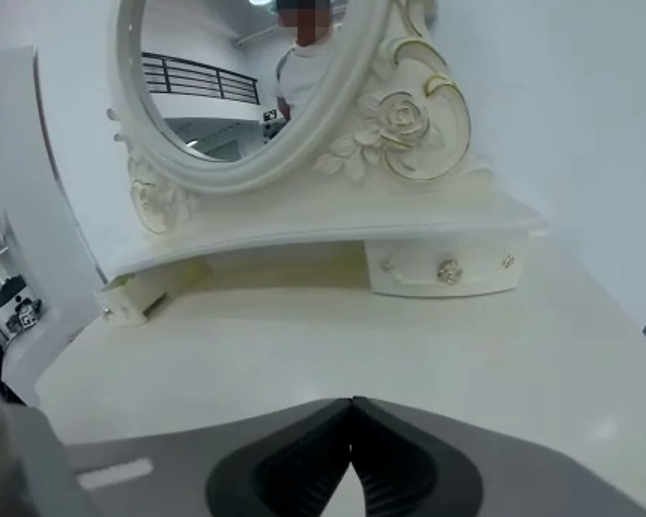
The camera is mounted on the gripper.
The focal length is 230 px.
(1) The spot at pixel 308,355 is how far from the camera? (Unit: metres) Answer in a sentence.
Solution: The range from the camera to the spot at pixel 308,355 is 0.208 metres.
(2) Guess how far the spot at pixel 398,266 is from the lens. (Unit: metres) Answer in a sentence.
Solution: The camera is separated from the spot at pixel 398,266 by 0.231 metres.
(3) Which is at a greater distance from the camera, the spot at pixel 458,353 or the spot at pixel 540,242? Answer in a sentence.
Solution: Given the spot at pixel 458,353 and the spot at pixel 540,242, the farther one from the lens is the spot at pixel 540,242.
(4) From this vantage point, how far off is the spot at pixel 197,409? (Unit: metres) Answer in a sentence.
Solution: In camera coordinates, the spot at pixel 197,409 has a depth of 0.178 metres.
